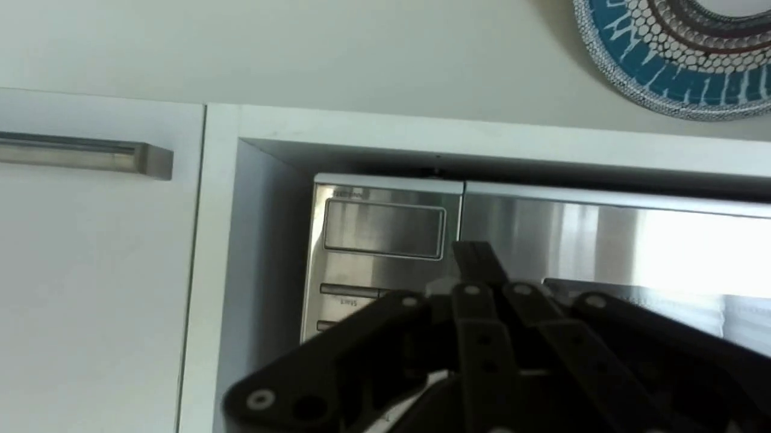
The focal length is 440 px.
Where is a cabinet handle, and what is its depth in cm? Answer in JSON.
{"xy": [129, 157], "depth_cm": 21.4}
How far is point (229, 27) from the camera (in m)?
0.614
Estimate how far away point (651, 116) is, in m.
0.604
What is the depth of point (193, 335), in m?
0.245
